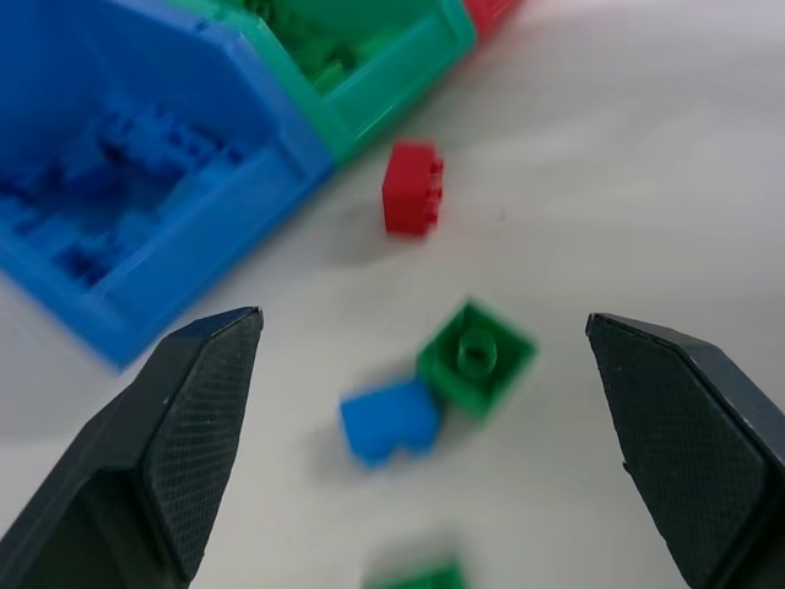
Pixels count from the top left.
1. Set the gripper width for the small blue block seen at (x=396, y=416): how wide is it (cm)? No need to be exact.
Roughly 2 cm
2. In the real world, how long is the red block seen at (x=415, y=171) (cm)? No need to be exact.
Roughly 4 cm
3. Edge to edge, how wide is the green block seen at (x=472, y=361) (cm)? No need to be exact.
Roughly 3 cm
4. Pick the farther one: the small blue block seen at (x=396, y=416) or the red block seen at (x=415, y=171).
The red block
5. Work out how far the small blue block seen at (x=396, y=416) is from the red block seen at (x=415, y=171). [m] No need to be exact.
Roughly 0.10 m
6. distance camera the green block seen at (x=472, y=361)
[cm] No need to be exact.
Roughly 17 cm
